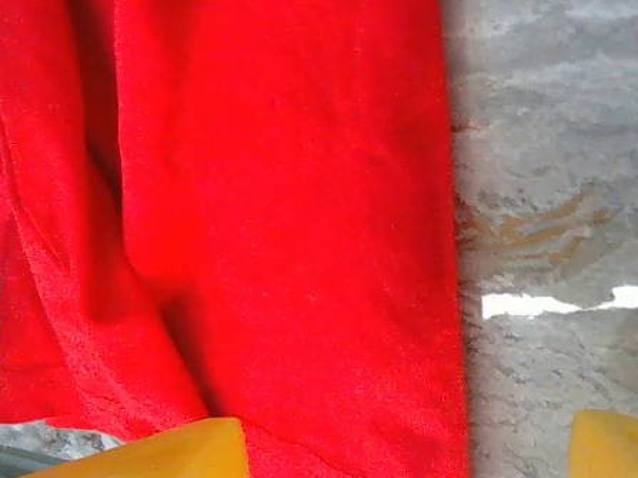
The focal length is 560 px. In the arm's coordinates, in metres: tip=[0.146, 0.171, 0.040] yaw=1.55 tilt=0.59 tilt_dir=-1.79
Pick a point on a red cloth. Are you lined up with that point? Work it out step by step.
Red cloth: at (197, 129)
Spot straight below the gripper: (483, 361)
Offset right in the image ≈ -0.070 m
Offset up in the image ≈ 0.045 m
Image right, in the arm's axes = (cos(yaw), sin(yaw)) = (cos(1.55), sin(1.55)) = (0.021, 1.000)
Image up, in the arm's axes = (-sin(yaw), cos(yaw)) = (-1.000, 0.021)
Move = offset right · image right + offset up · image up = -0.070 · (0.021, 1.000) + 0.045 · (-1.000, 0.021) = (-0.046, -0.069) m
Target = tip + move = (0.146, 0.171) + (-0.046, -0.069) = (0.100, 0.102) m
Length of the move = √((-0.046)² + (-0.069)²) = 0.083 m
Lined up (within 0.02 m)? 0.083 ≥ 0.02, so no
